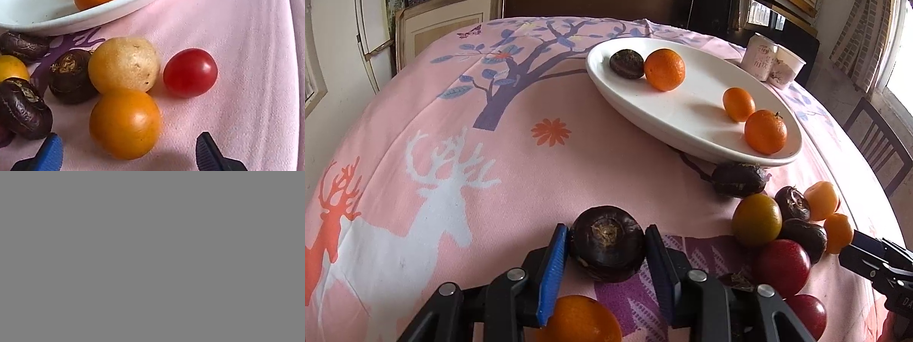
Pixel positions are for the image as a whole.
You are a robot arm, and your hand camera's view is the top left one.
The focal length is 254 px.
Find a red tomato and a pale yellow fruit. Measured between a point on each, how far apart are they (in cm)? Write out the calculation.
Red tomato: at (190, 72), depth: about 13.8 cm
Pale yellow fruit: at (125, 66), depth: about 13.8 cm
Offset in the image plane: about 3.6 cm
Depth offset = 13.8 - 13.8 = 0.0 cm
Total distance = sqrt(offset in the image plane^2 + depth offset^2) = sqrt(3.6^2 + 0.0^2) = 3.6 cm
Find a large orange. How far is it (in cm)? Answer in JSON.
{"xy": [125, 123], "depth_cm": 11.8}
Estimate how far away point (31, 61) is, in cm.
20.5
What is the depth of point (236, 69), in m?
0.15
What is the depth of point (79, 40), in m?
0.22
